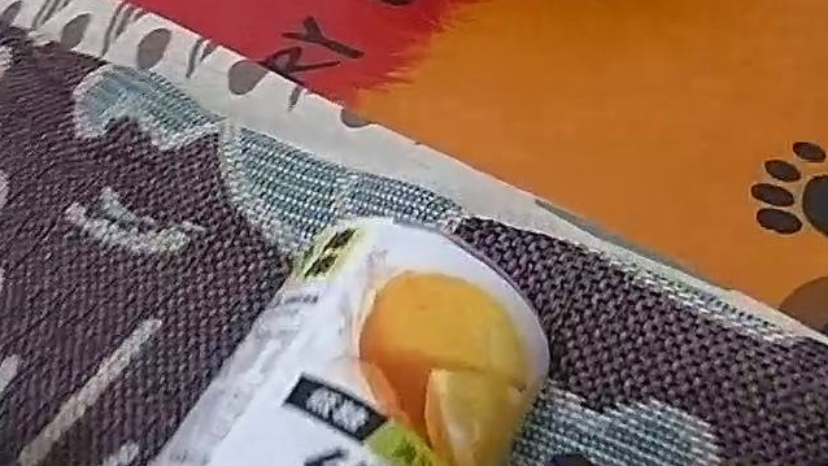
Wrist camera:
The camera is 201mm above the table.
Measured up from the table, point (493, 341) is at 53mm.
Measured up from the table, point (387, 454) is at 56mm.
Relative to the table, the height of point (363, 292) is 62mm.
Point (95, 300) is 0mm above the table.
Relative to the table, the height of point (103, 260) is 0mm.
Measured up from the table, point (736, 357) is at 22mm.
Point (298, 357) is 61mm above the table.
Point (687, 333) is 22mm above the table.
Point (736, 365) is 21mm above the table.
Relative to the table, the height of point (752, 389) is 19mm.
